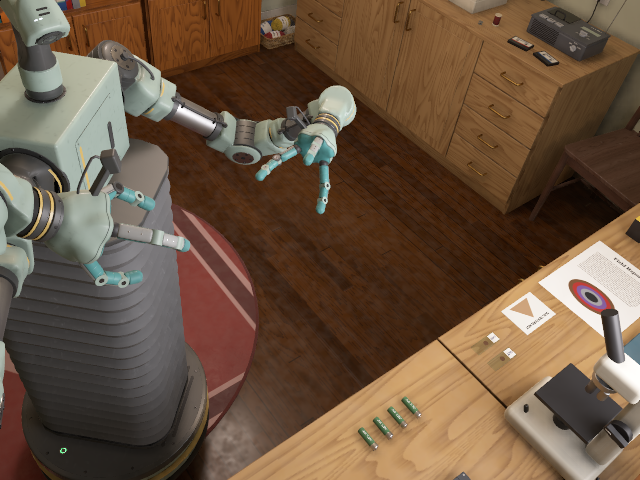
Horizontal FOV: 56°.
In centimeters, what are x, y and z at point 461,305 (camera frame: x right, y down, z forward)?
(60.7, 28.1, 256.3)

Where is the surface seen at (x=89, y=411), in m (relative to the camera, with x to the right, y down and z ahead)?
(-0.621, 0.462, 1.609)

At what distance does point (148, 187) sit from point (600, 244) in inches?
47.67

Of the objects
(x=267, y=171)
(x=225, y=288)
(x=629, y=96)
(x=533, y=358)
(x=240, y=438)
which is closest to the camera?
(x=267, y=171)

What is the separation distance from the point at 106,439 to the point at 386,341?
112.3cm

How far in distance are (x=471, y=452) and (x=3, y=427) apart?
5.192 feet

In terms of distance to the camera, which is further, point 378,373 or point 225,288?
point 225,288

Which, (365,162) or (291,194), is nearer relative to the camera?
(291,194)

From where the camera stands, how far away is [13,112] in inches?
39.75

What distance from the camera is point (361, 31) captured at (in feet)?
10.74

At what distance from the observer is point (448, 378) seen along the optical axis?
130.3cm

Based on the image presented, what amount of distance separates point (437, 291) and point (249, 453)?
1.07 m

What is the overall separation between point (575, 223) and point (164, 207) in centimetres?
234.7

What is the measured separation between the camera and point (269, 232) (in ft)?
8.98

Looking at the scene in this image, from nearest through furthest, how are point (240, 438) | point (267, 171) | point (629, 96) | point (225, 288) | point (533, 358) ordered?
point (267, 171) → point (533, 358) → point (240, 438) → point (225, 288) → point (629, 96)

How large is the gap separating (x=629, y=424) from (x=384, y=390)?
461 millimetres

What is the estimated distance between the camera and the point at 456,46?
2.79 m

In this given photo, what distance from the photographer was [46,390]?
60.85 inches

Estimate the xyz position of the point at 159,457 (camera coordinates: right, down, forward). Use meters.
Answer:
(-0.463, 0.628, 1.724)

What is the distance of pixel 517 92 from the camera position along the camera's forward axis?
2628 millimetres

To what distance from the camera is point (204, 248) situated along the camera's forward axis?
2.62 meters

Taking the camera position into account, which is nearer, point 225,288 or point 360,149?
point 225,288

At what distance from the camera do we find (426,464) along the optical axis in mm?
1164
